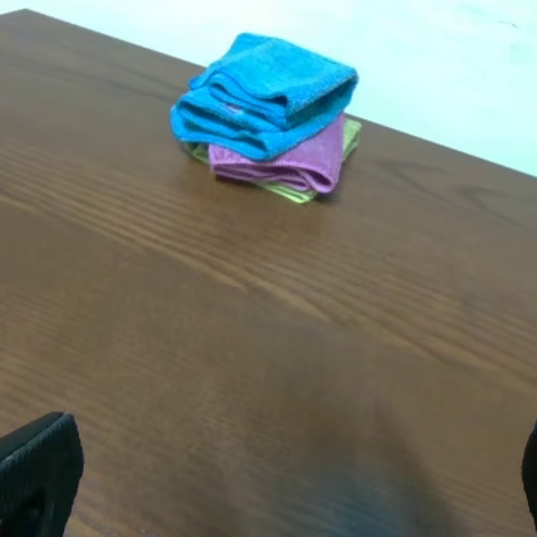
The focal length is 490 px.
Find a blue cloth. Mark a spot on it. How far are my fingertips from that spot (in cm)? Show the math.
Where the fingertips would meet: pixel (294, 441), depth: about 9.5 cm
Blue cloth: pixel (270, 94), depth: about 38.0 cm
Forward = object depth - fingertip depth = 38.0 - 9.5 = 28.5 cm
Right of the fingertips: about -2.1 cm
Down from the fingertips: about -17.1 cm
Total distance = sqrt(forward^2 + right^2 + down^2) = sqrt(28.5^2 + (-2.1)^2 + (-17.1)^2) = 33.3 cm
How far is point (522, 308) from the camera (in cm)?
38.3
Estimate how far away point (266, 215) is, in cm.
40.3
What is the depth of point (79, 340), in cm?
27.4
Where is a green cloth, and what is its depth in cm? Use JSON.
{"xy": [300, 196], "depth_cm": 42.0}
